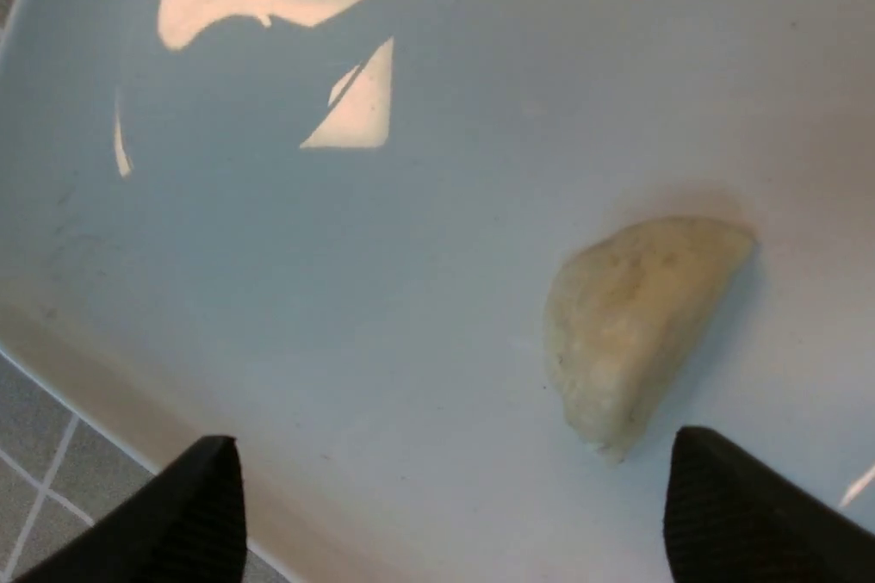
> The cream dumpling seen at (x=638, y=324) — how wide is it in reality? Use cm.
3.5 cm
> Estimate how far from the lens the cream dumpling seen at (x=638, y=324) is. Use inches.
6.7 in
